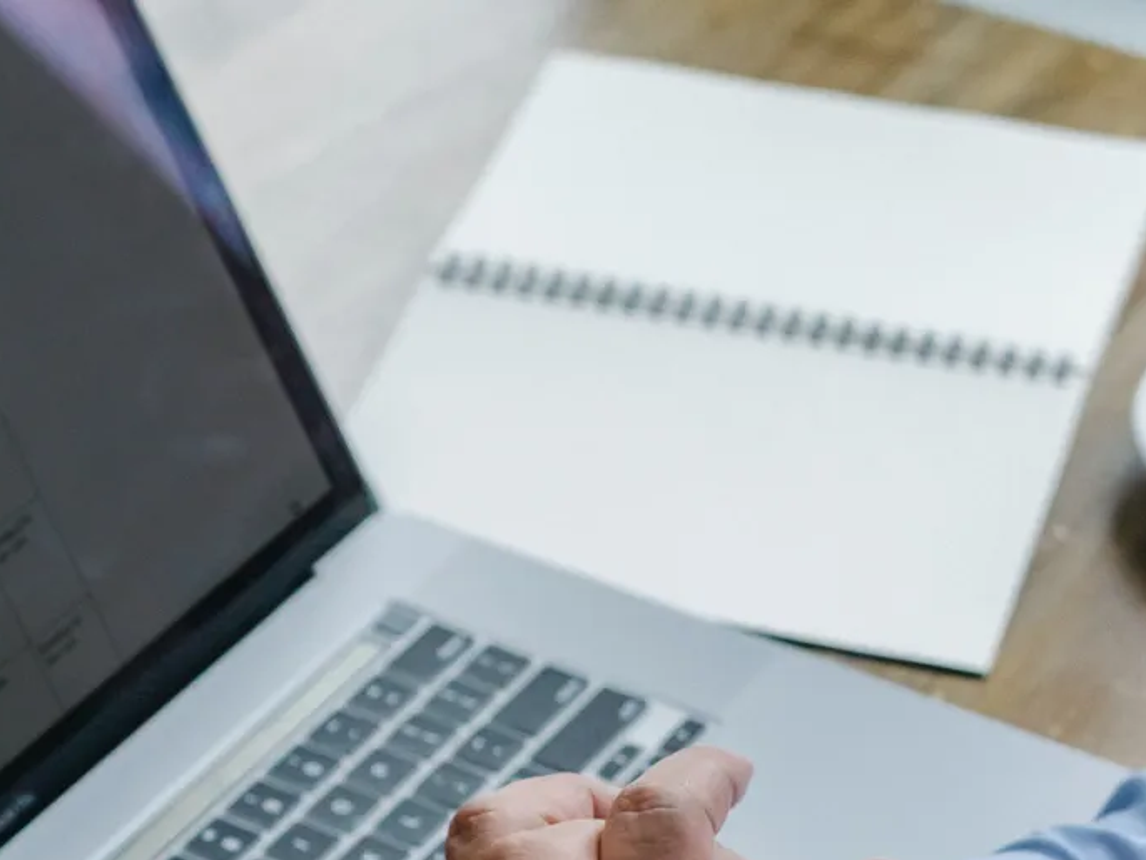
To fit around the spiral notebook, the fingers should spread twenty-four centimetres.
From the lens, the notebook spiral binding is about one hundred seven centimetres away.
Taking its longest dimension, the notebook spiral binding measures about twenty-two centimetres.
